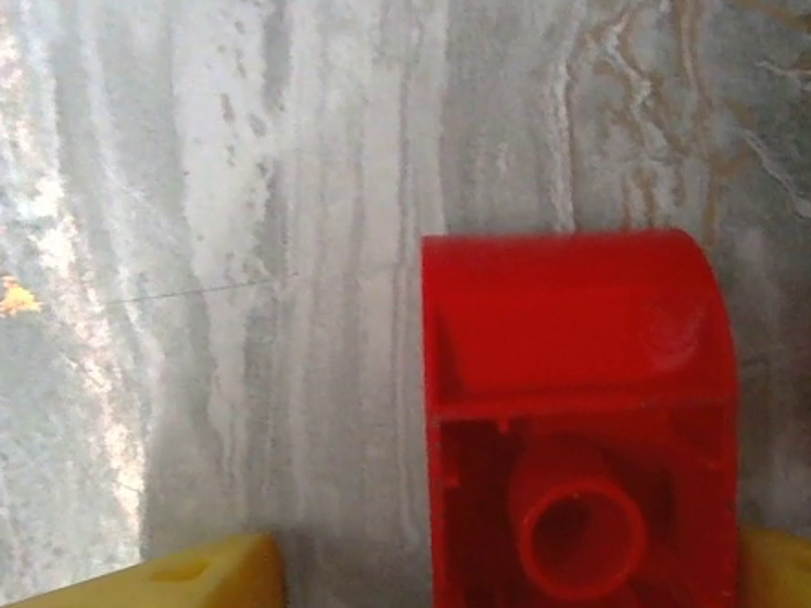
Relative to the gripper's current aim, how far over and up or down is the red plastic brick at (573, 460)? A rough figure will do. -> Right: 1 cm, up: 2 cm
